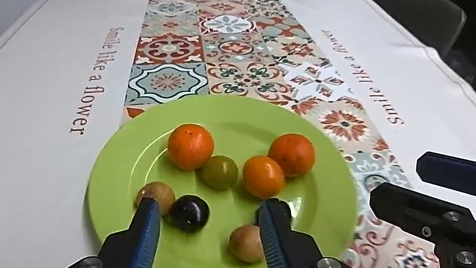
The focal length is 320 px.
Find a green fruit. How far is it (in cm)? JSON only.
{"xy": [219, 172], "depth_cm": 24.8}
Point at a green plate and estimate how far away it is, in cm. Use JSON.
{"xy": [194, 267], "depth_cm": 19.7}
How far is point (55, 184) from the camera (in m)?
0.26
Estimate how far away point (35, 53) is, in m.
0.45
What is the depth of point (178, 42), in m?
0.47
